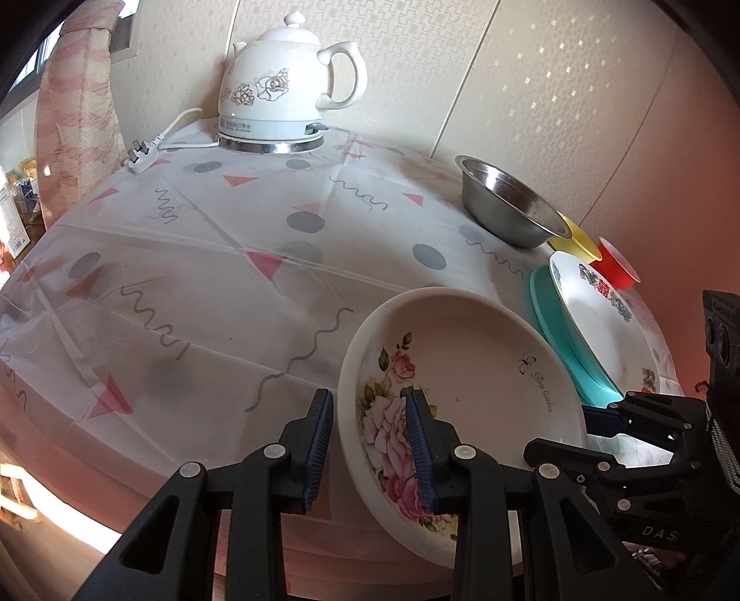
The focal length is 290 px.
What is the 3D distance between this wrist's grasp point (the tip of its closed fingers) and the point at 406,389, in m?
0.02

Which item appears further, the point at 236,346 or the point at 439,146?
the point at 439,146

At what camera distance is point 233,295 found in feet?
0.49

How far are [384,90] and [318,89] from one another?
162 millimetres

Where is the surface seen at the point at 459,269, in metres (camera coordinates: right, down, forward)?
(0.078, -0.046, 0.231)

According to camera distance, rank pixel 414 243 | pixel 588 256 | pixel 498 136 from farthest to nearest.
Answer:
pixel 498 136 → pixel 588 256 → pixel 414 243

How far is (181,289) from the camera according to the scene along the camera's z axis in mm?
141

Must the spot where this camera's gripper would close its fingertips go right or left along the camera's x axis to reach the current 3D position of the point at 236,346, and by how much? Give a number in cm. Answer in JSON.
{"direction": "left", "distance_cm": 6.6}

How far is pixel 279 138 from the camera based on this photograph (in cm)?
27.7

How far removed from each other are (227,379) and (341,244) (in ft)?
0.42

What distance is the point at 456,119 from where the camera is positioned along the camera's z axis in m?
0.38

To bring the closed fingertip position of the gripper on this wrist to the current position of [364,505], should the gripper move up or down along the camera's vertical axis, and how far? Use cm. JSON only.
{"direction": "down", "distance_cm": 4.4}

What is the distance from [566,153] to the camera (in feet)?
1.25

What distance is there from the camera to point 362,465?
0.295 feet

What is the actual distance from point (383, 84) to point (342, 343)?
433mm

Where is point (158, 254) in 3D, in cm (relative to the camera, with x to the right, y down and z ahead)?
(-14.2, -4.6, 15.0)

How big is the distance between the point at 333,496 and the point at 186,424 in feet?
0.23

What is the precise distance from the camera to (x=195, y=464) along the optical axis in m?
0.07

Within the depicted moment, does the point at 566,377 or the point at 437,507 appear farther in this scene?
the point at 566,377

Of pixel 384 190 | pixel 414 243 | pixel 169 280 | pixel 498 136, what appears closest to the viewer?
pixel 169 280

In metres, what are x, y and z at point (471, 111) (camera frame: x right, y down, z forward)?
(0.175, -0.359, 0.358)

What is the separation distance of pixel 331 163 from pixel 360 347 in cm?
26.5

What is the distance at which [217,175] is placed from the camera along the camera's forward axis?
22.6 cm

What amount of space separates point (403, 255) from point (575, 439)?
0.18m

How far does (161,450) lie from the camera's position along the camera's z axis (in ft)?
0.29

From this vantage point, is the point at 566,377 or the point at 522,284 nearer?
the point at 566,377

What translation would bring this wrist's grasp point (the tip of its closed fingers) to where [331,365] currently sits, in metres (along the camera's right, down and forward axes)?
(-0.018, -0.013, 0.011)
